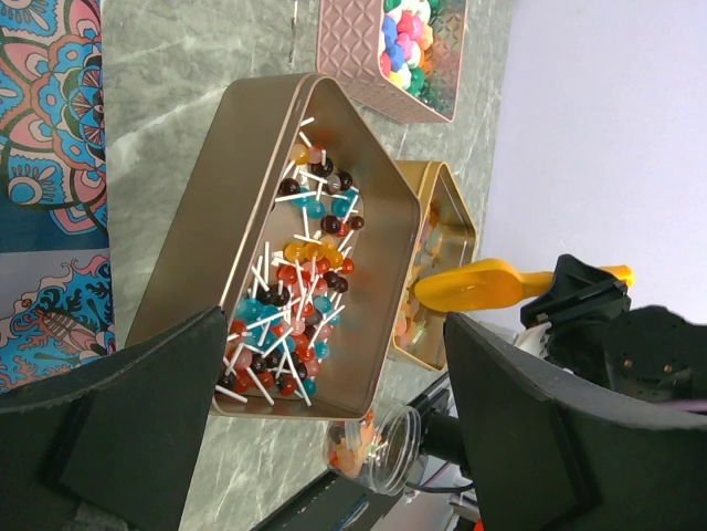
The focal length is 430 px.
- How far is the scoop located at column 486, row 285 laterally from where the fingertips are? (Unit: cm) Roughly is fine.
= right by 15
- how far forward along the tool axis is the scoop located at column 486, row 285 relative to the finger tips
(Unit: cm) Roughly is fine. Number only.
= 21
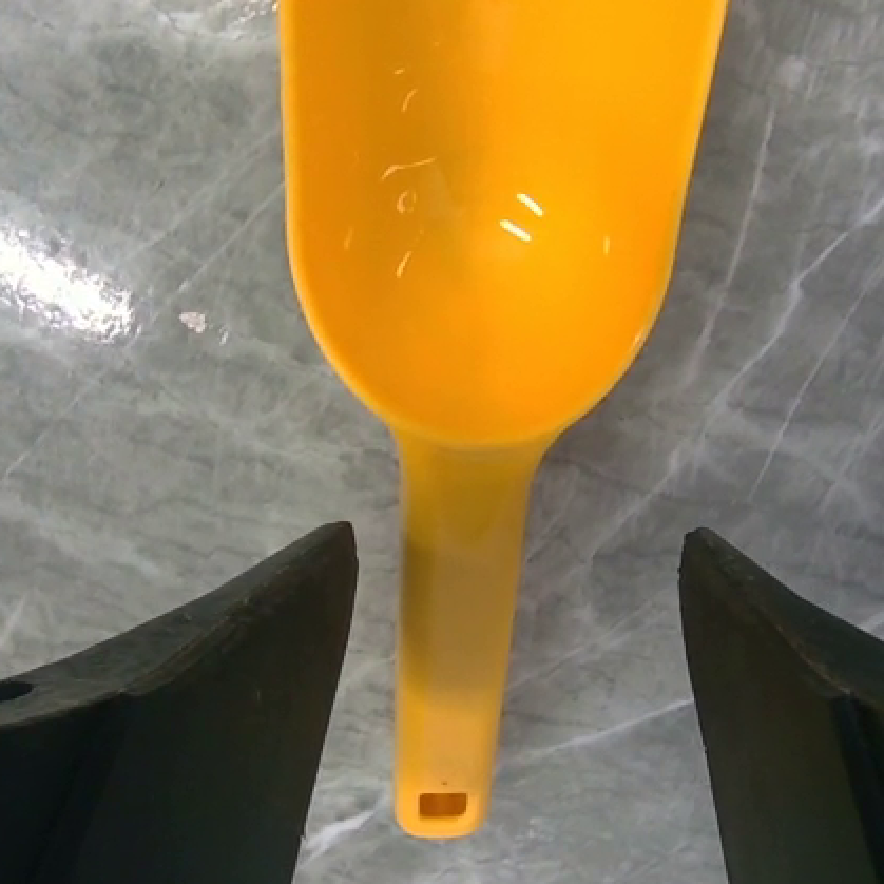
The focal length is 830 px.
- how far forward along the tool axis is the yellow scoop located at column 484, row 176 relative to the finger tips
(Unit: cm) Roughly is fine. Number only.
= 3
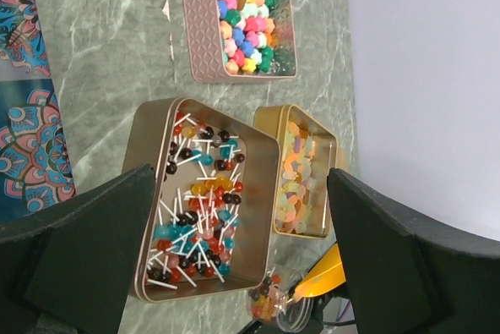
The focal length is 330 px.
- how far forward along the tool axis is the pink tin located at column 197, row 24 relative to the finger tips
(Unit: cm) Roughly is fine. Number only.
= 25
